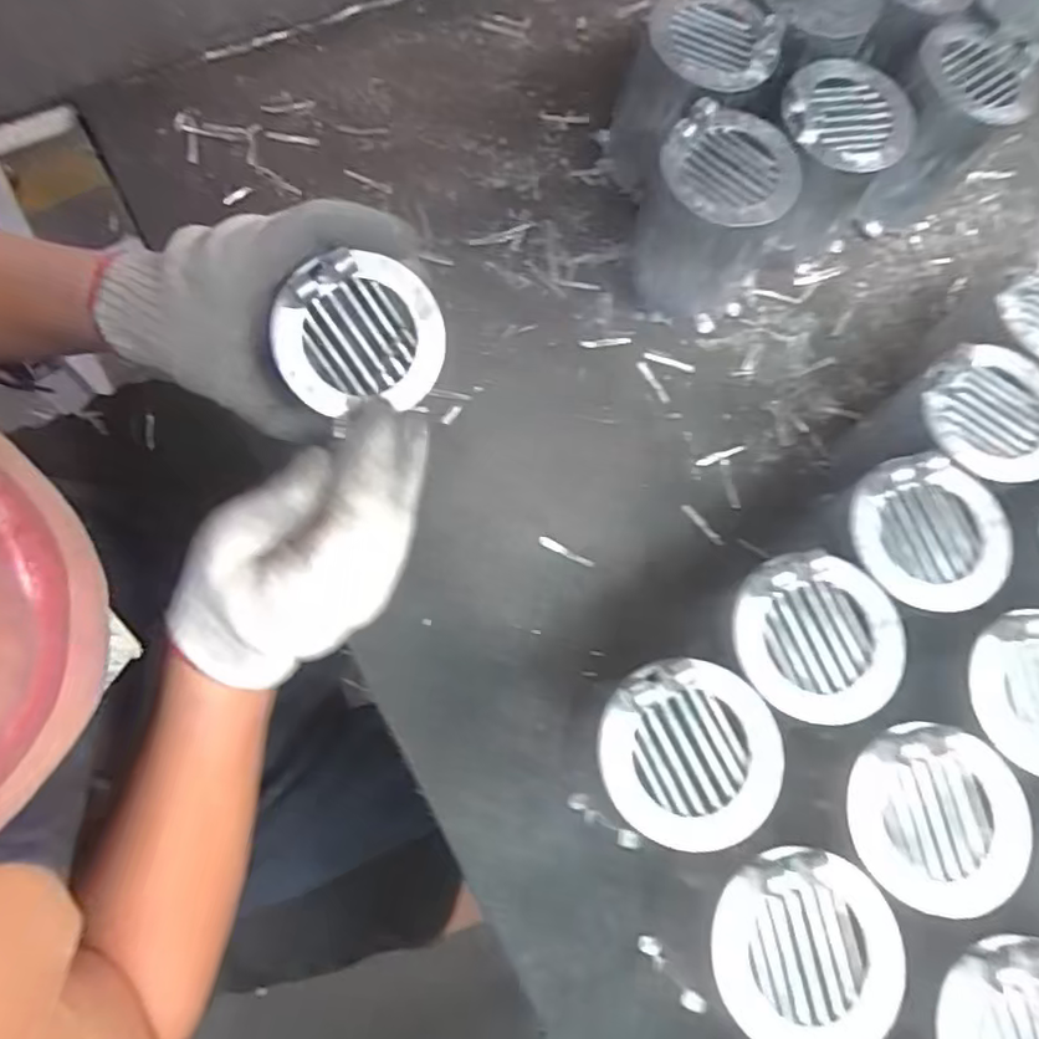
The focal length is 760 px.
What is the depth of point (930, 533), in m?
0.406
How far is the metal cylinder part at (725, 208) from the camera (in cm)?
52.2
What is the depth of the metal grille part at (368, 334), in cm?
38.7
